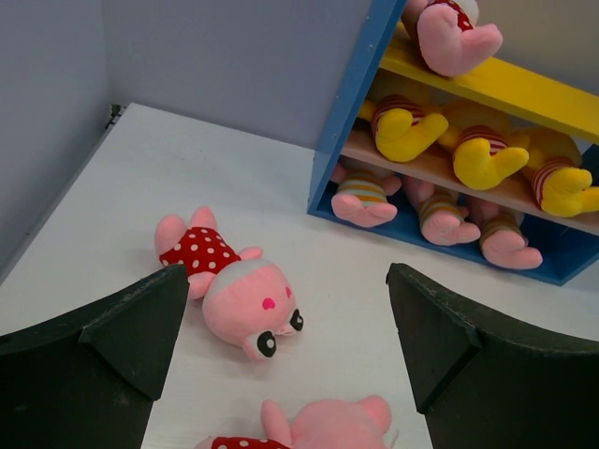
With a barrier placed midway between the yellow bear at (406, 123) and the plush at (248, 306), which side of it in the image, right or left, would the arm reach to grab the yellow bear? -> Right.
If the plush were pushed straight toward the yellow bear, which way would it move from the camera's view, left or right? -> Right.
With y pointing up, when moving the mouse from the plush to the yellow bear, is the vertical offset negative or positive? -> Positive.
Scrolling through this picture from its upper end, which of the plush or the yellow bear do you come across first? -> The yellow bear.
